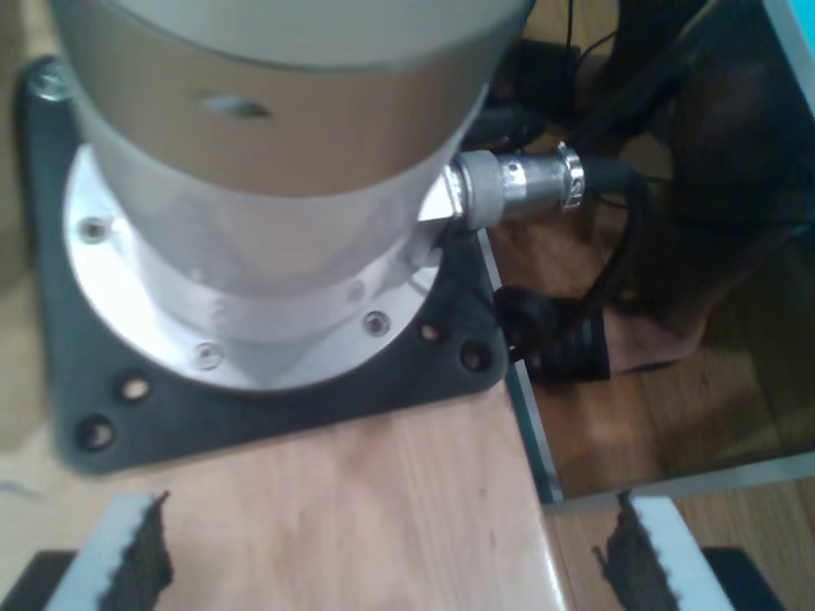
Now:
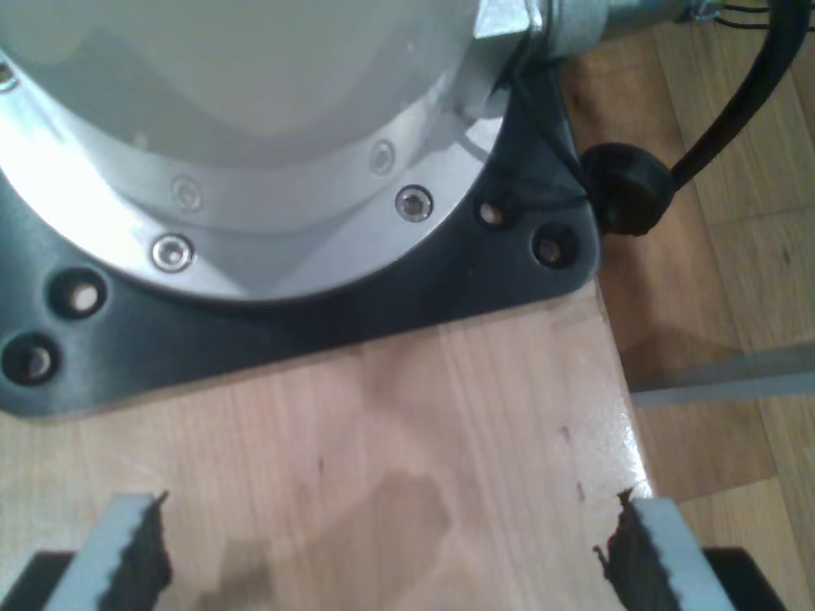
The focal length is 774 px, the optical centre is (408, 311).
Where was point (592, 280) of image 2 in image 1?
[501, 381]
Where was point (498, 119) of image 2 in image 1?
[435, 267]
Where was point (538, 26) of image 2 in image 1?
[459, 213]
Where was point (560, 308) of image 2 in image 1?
[479, 401]
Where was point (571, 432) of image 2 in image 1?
[486, 493]
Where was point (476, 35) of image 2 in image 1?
[419, 218]
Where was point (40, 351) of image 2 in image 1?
[100, 428]
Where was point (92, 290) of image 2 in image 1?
[143, 384]
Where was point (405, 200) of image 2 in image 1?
[369, 321]
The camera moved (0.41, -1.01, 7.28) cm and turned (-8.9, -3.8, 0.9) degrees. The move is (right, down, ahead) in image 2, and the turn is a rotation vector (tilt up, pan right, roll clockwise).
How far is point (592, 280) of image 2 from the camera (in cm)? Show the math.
Same point in image 1: (501, 381)
Lens distortion: small
Without the rotation = (501, 381) rotated by (8.9, 3.8, -0.9) degrees = (554, 259)
Shift in x = 554 − 592 = -38 px
Pixels from centre = 554 − 408 = 146 px
Depth = (focal length × move right − pixels from centre × move ahead) / shift = (774 × 0.41 − 146 × 7.28) / (-38) = (317.34 − 1062.88) / (-38) = -745.54 / (-38) = 19.6 cm
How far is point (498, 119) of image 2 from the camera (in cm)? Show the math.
Same point in image 1: (435, 267)
Lens distortion: small
Without the rotation = (435, 267) rotated by (8.9, 3.8, -0.9) degrees = (486, 143)
Shift in y = 143 − 119 = 24 px
Pixels from centre = 143 − 311 = -168 px
Depth = (focal length × move down − pixels from centre × move ahead) / shift = (774 × (-1.01) − (-168) × 7.28) / 24 = (-781.74 − (-1223.04)) / 24 = 441.3 / 24 = 18.4 cm
